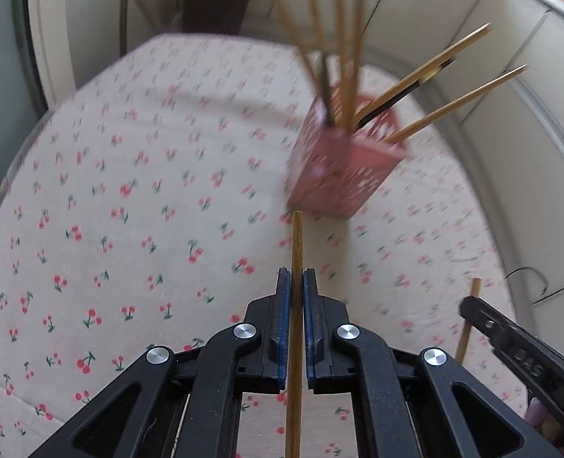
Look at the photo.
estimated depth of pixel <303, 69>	38.8 cm.
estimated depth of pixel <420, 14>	80.5 cm.
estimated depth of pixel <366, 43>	98.2 cm.
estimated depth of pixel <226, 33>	75.3 cm.
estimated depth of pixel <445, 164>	38.4 cm.
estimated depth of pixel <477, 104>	78.8 cm.
